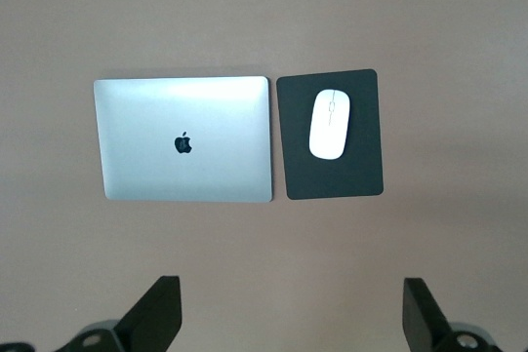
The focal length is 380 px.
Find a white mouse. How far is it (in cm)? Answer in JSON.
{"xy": [330, 111], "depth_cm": 60.3}
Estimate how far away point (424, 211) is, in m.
0.635
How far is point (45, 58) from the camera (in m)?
0.649
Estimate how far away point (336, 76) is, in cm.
61.3
